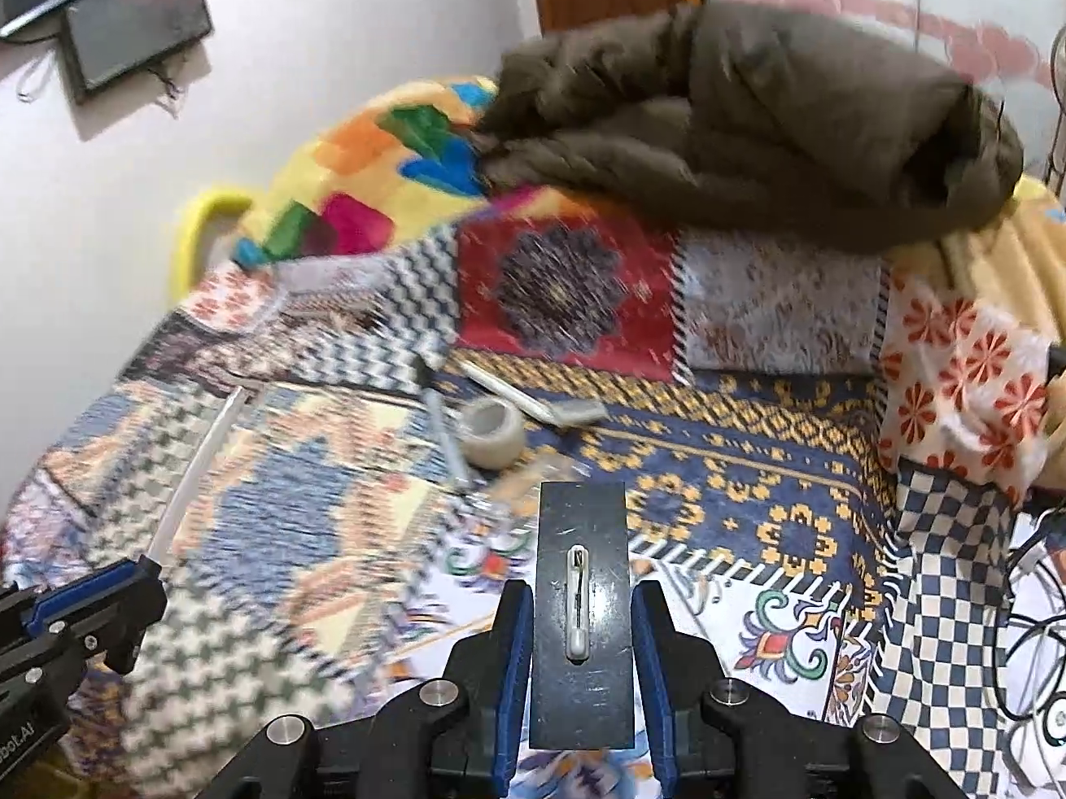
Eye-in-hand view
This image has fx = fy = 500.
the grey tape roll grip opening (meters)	0.037
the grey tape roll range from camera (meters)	0.283
